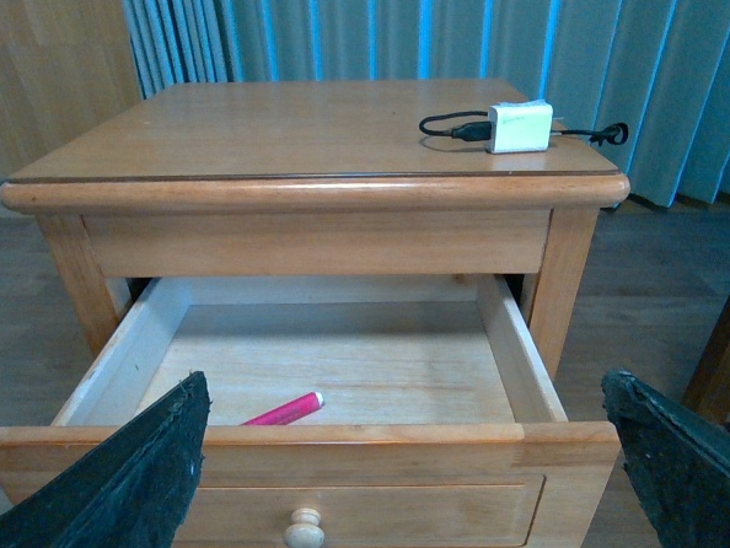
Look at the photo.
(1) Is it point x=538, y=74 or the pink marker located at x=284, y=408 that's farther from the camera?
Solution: Point x=538, y=74.
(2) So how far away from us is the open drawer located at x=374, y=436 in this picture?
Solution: Approximately 27.8 cm.
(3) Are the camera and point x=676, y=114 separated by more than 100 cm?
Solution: Yep.
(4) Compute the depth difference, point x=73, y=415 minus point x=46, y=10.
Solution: Approximately -101.8 cm.
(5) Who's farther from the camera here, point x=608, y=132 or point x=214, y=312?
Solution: Point x=214, y=312.
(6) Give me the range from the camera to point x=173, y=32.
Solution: Approximately 129.2 cm.
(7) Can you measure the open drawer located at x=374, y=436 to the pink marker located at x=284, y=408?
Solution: Approximately 16.2 cm.
